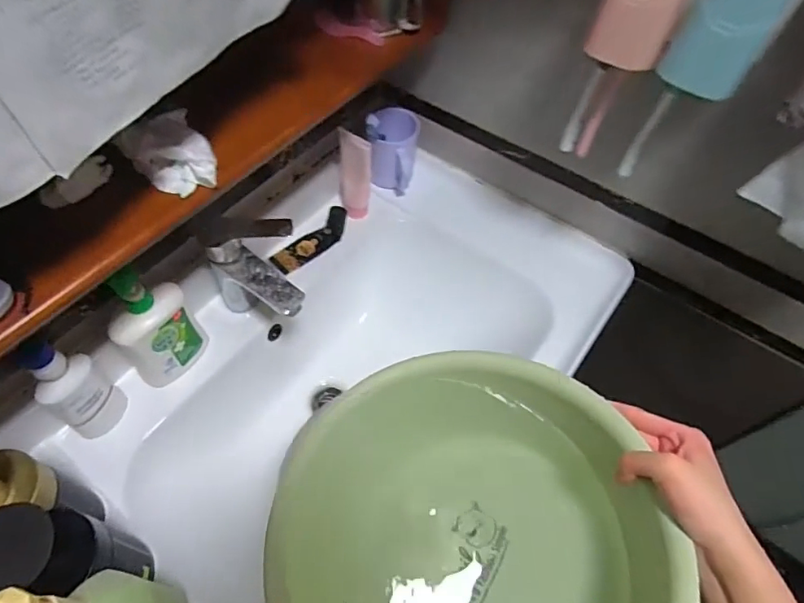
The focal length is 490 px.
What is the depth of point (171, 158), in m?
0.446
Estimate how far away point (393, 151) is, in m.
0.774
